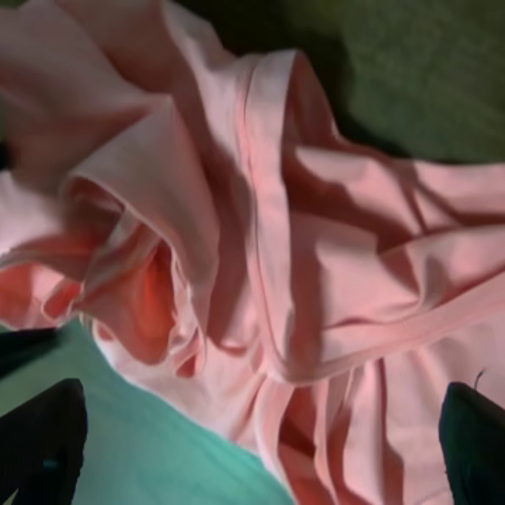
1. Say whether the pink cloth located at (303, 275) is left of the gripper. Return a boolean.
False
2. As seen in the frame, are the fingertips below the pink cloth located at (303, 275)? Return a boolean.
True
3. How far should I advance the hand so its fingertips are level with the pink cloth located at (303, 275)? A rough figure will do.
5 in
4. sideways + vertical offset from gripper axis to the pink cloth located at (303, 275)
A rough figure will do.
1 in right / 1 in down
